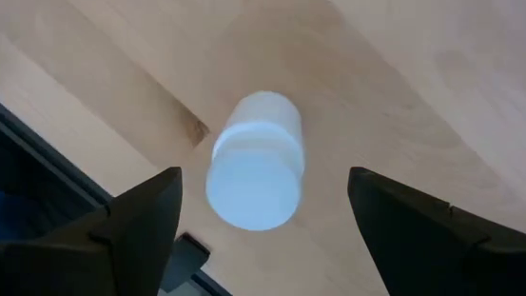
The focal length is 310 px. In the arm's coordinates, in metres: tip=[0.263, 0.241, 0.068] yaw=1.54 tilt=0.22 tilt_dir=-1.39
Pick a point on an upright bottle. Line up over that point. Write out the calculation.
Upright bottle: pixel (257, 171)
Spot straight below the gripper: (266, 171)
Gap right in the picture ≈ -0.003 m
Gap up in the picture ≈ -0.001 m
Picture right, in the arm's axes = (cos(yaw), sin(yaw)) = (cos(1.54), sin(1.54)) = (0.031, 1.000)
Picture up, in the arm's axes = (-sin(yaw), cos(yaw)) = (-1.000, 0.031)
Move = gap right × picture right + gap up × picture up = -0.003 × (0.031, 1.000) + (-0.001) × (-1.000, 0.031) = (0.001, -0.003) m
Goal = tip + move = (0.263, 0.241) + (0.001, -0.003) = (0.264, 0.238) m
Length of the move = √(0.001² + (-0.003)²) = 0.003 m
Lined up to begin with (within 0.02 m)? 0.003 < 0.02, so yes
